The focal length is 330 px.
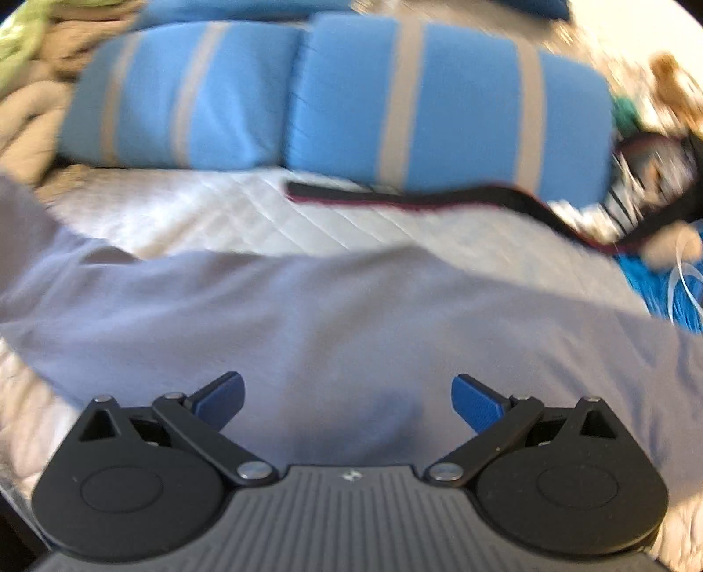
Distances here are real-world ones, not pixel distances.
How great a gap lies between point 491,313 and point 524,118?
38.4 cm

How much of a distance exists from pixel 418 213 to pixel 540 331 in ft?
0.865

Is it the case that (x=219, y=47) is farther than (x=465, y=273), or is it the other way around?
(x=219, y=47)

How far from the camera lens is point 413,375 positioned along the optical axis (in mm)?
193

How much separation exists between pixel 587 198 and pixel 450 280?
39.2 cm

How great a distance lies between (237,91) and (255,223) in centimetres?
29.4

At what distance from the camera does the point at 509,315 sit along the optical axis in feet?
0.752

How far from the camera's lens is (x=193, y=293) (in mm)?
216

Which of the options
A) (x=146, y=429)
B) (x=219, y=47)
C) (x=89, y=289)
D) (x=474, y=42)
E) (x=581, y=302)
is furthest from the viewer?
(x=219, y=47)

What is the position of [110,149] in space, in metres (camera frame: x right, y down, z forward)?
(-0.507, -0.314, 0.502)

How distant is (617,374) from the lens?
0.181 meters

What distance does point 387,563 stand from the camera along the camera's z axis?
35 mm

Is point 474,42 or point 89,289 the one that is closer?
point 89,289

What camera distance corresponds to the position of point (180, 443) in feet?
0.220

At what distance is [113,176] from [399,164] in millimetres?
572

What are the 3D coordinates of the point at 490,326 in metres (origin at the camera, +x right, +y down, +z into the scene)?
(0.103, 0.021, 0.222)

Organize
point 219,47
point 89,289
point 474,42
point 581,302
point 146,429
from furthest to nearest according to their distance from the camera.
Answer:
point 219,47 > point 474,42 > point 581,302 > point 89,289 > point 146,429

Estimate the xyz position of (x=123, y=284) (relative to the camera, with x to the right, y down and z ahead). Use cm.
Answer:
(-16.5, -0.9, 19.7)

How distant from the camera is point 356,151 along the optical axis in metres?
0.480

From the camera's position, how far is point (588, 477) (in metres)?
0.044

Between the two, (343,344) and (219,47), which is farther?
(219,47)

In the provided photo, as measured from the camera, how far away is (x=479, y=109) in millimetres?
417

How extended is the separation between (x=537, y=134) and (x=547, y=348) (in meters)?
0.395
